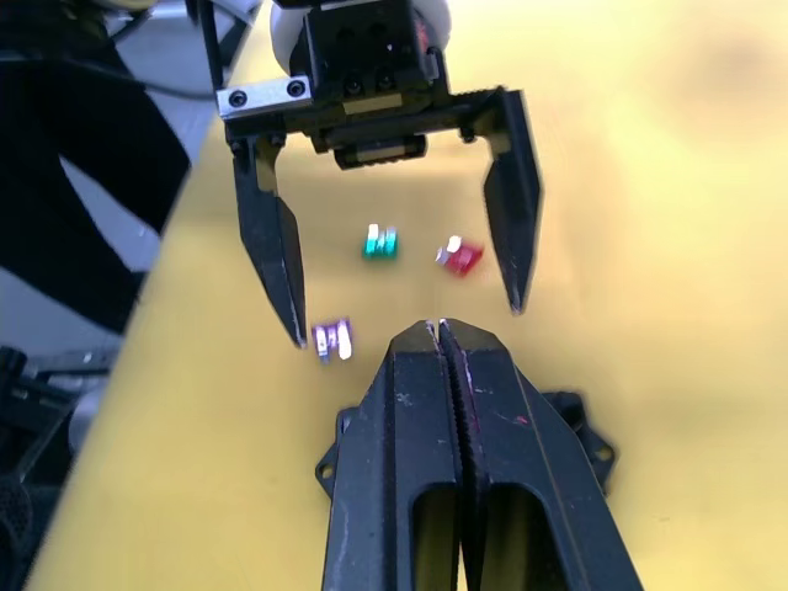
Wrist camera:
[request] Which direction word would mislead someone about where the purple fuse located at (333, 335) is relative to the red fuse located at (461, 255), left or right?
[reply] right
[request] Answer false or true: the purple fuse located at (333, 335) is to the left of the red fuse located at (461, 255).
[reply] true
